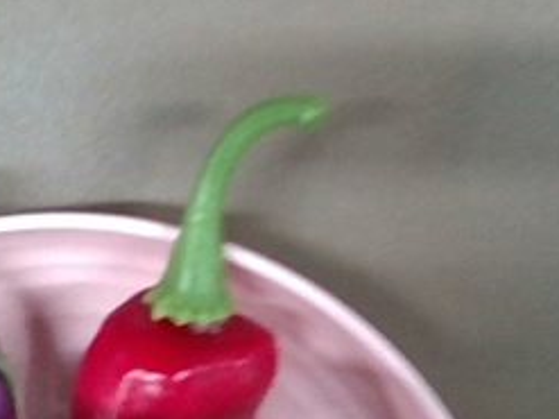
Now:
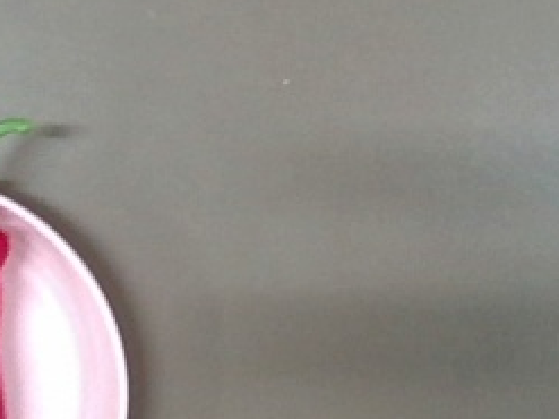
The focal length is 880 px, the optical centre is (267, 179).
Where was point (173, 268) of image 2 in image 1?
out of view
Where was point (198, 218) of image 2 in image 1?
out of view
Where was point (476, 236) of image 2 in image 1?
out of view
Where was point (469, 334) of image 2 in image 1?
out of view
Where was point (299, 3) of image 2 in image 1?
out of view
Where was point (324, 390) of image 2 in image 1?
out of view
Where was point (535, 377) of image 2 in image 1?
out of view
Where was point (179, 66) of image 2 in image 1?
out of view
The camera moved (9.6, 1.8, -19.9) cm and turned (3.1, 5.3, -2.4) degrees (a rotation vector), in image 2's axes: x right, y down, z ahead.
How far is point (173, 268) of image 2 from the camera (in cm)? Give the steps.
In image 1: out of view, so can't triangulate
Depth by eye ≈ 41.8 cm
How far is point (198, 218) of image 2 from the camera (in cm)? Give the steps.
In image 1: out of view, so can't triangulate
Depth by eye ≈ 41.9 cm
